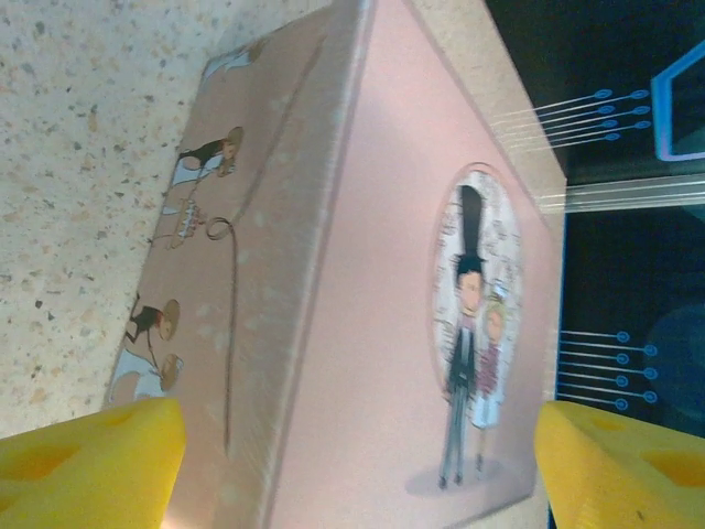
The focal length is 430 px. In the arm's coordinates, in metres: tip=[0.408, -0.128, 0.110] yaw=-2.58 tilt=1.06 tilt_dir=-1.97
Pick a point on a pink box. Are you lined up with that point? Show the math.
Pink box: at (342, 314)
Spot straight below the gripper: (303, 409)
Offset right in the image ~ 0.014 m
Offset up in the image ~ 0.022 m
Image right, in the arm's axes = (cos(yaw), sin(yaw)) = (cos(-2.58), sin(-2.58)) = (-0.846, -0.533)
Image up, in the arm's axes = (-sin(yaw), cos(yaw)) = (0.533, -0.846)
Move = offset right * image right + offset up * image up = 0.014 * (-0.846, -0.533) + 0.022 * (0.533, -0.846) = (0.000, -0.026) m
New position = tip + move = (0.408, -0.128) + (0.000, -0.026) = (0.408, -0.154) m
Length of the move = sqrt(0.000**2 + (-0.026)**2) = 0.026 m
Lined up (within 0.02 m)? 0.026 >= 0.02, so no
